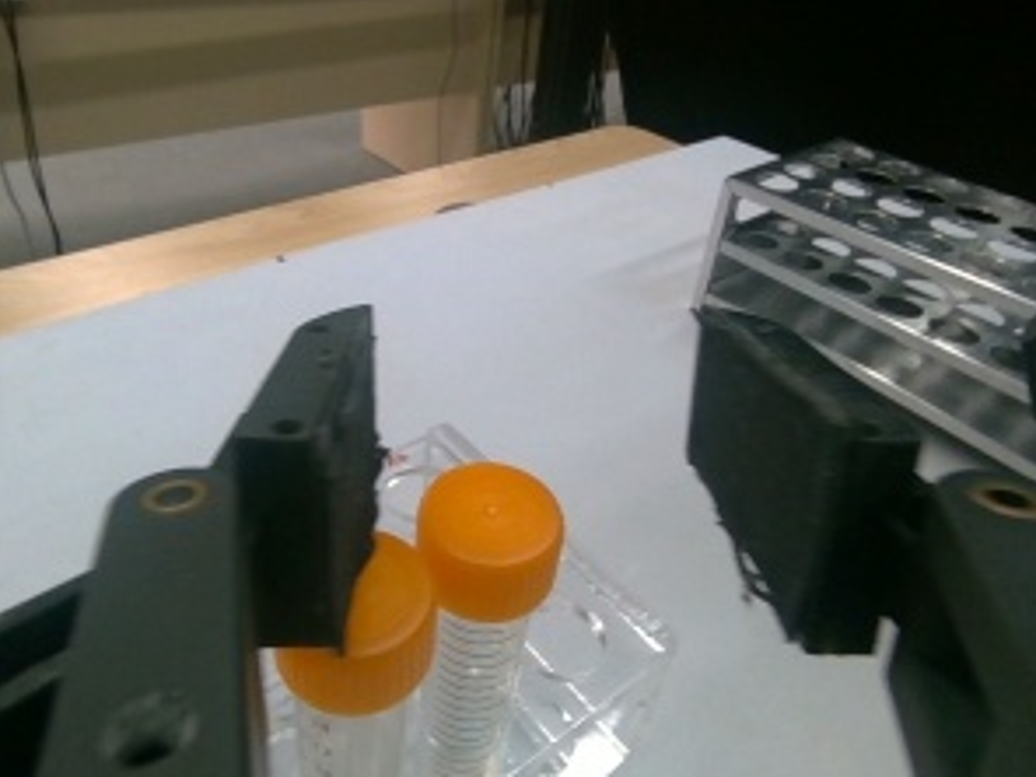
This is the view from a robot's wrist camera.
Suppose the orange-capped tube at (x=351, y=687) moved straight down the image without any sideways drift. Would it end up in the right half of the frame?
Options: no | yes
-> no
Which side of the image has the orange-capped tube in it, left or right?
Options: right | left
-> left
